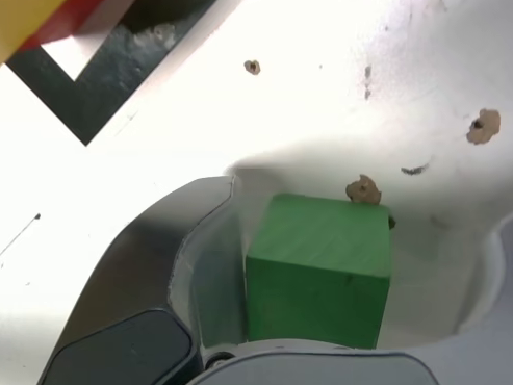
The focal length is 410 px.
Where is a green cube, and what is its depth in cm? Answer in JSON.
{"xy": [322, 270], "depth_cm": 11.3}
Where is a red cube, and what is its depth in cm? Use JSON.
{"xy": [83, 3], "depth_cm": 11.9}
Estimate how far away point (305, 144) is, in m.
0.136
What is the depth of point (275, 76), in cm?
12.7
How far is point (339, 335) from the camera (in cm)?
12.2
